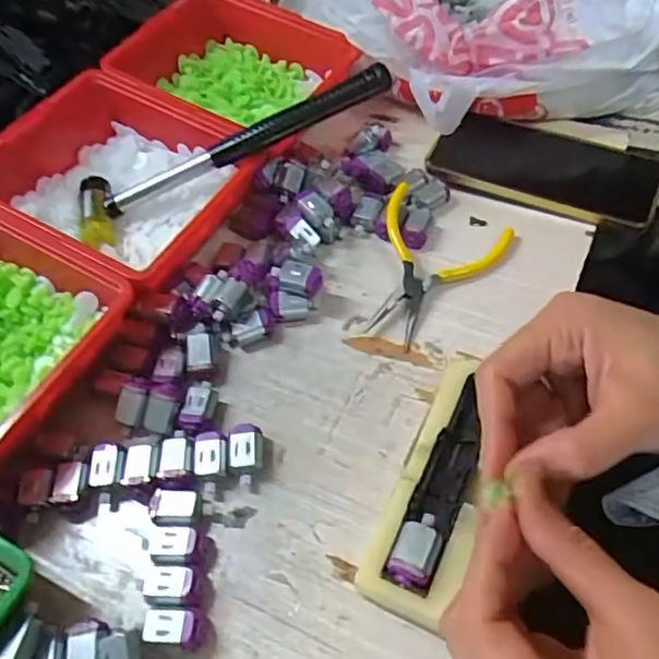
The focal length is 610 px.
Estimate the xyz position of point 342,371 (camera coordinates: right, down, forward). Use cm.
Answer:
(0.8, 2.6, 38.4)

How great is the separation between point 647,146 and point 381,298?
26.9 centimetres

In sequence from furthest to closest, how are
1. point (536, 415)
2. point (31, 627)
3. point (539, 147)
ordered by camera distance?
point (539, 147) > point (31, 627) > point (536, 415)

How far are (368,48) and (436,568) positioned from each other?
39.7 cm

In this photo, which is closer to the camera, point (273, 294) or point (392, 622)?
point (392, 622)

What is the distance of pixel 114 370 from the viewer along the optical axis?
0.382 meters

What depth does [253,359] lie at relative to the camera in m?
0.397

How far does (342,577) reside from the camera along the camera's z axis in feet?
1.016

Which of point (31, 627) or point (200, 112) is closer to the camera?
point (31, 627)

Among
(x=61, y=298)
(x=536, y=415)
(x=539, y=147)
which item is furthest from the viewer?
(x=539, y=147)

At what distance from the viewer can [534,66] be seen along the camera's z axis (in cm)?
45.2

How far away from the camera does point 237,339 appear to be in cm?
40.1

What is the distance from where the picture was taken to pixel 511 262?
41.9 centimetres

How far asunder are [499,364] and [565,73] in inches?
12.22

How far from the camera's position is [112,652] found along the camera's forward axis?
0.282 meters

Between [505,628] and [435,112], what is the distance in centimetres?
37.8

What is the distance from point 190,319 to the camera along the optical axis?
1.290ft

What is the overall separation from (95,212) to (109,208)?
0.013 m

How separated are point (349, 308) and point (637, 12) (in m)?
0.304

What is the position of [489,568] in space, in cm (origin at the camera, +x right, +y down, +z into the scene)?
(5.3, 7.9, 20.2)

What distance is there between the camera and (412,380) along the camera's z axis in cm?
37.6

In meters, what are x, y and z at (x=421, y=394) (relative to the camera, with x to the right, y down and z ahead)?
(0.055, 0.039, 0.367)

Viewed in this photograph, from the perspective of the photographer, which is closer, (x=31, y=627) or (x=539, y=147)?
(x=31, y=627)
